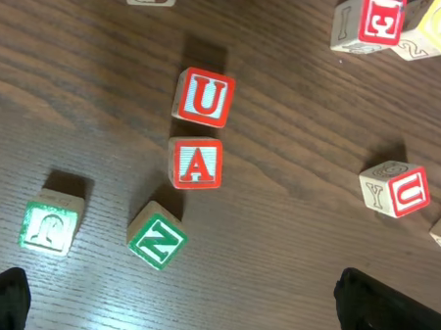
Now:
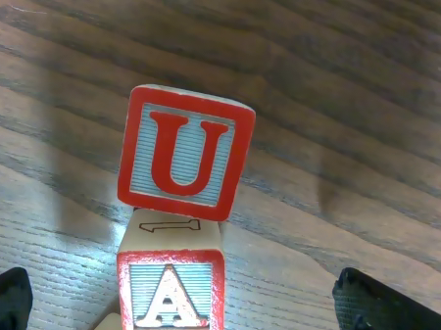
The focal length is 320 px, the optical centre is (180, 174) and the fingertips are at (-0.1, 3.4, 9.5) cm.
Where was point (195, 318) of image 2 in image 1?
[207, 177]
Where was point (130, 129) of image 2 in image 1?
[186, 85]
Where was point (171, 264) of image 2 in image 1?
[198, 148]
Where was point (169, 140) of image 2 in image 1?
[201, 89]
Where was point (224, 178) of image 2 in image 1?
[223, 106]
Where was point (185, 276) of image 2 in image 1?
[204, 154]
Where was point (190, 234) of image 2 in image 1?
[205, 137]
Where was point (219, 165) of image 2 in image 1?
[221, 101]
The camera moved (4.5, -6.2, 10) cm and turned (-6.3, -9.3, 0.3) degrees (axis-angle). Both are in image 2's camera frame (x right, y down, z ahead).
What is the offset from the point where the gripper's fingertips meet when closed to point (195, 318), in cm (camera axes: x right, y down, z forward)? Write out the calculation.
Match in image 1: (207, 177)
Lens distortion: small
Corrected for the turn = (207, 177) rotated by (6.3, 9.3, -0.3) degrees = (261, 141)
Disparity in y = 141 - 318 = -177 px
Pixels from centre = 141 - 174 = -33 px
Depth = (focal length × move down - pixels from centre × move ahead) / disparity = (320 × (-6.2) - (-33) × 10) / (-177) = (-1984 - (-330)) / (-177) = -1654 / (-177) = 9.3 cm
Right of the camera = (x - centre x) × depth / focal length = (195 - 180) × 9.3 / 320 = 0.4 cm
Down from the camera = (y - centre y) × depth / focal length = (318 - 174) × 9.3 / 320 = 4.2 cm
Offset = (right, down, depth) - fingertips = (0.4, 4.2, 9.3) - (-0.1, 3.4, 9.5) = (0.5, 0.8, -0.2) cm
Between the fingers? yes
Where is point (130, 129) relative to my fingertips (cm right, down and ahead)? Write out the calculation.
Match in image 1: (186, 85)
Lens distortion: small
Corrected for the turn = (186, 85) rotated by (6.3, 9.3, -0.3) degrees = (239, 44)
Disparity in x = 239 - 130 = 109 px
Pixels from centre = 239 - 180 = 59 px
Depth = (focal length × move right - pixels from centre × move ahead) / disparity = (320 × 4.5 - 59 × 10) / 109 = (1440 - 590) / 109 = 850 / 109 = 7.8 cm
Right of the camera = (x - centre x) × depth / focal length = (130 - 180) × 7.8 / 320 = -1.2 cm
Down from the camera = (y - centre y) × depth / focal length = (129 - 174) × 7.8 / 320 = -1.1 cm
Offset = (right, down, depth) - fingertips = (-1.2, -1.1, 7.8) - (-0.1, 3.4, 9.5) = (-1.1, -4.5, -1.7) cm
Between the fingers? no
